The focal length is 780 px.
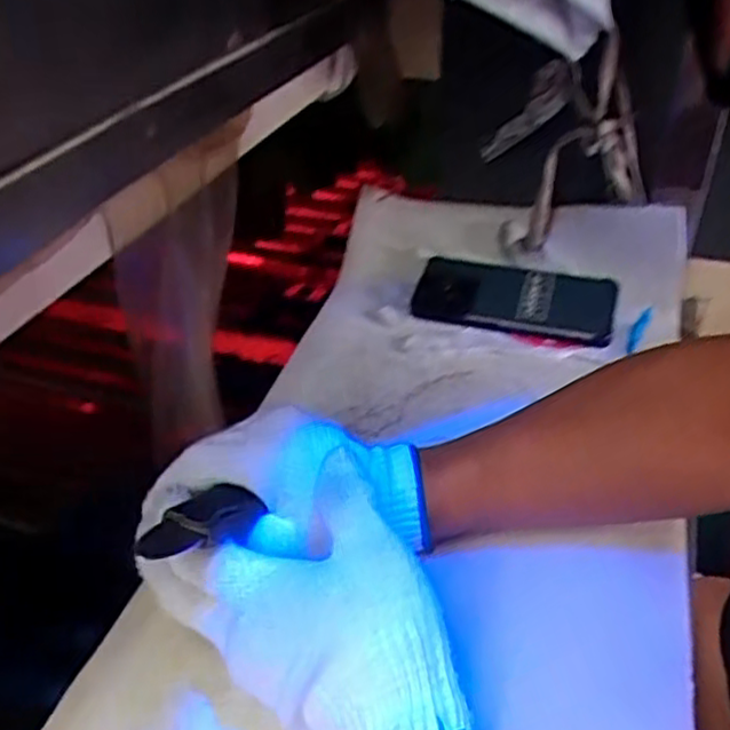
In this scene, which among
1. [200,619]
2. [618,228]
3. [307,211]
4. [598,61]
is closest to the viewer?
[200,619]

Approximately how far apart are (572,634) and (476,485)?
3.91 inches

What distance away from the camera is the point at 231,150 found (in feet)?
1.538

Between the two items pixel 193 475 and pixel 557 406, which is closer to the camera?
pixel 193 475

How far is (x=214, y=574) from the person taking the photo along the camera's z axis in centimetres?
35.5

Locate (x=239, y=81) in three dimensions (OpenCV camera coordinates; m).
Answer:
(-0.077, -0.173, 0.475)

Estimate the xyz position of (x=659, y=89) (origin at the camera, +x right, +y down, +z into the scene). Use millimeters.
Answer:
(218, -203, 573)

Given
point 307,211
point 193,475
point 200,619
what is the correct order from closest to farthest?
point 200,619 < point 193,475 < point 307,211

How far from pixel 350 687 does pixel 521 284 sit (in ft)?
1.369

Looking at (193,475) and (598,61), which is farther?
(598,61)

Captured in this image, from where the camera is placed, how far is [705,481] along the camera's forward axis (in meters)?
0.431

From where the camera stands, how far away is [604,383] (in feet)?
1.501

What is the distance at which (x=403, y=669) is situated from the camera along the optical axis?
0.328m

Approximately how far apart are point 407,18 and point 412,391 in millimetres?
319

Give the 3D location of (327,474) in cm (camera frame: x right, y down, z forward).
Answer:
(-1.9, 5.5, 38.9)

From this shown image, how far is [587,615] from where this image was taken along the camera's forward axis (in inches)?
17.59

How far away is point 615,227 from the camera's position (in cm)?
65.6

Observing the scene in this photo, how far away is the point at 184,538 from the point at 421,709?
4.95 inches

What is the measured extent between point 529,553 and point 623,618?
0.205ft

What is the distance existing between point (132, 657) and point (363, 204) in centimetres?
47.7

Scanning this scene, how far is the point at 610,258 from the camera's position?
26.10 inches

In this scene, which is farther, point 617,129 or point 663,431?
point 617,129

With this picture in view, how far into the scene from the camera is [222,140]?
45.3 centimetres
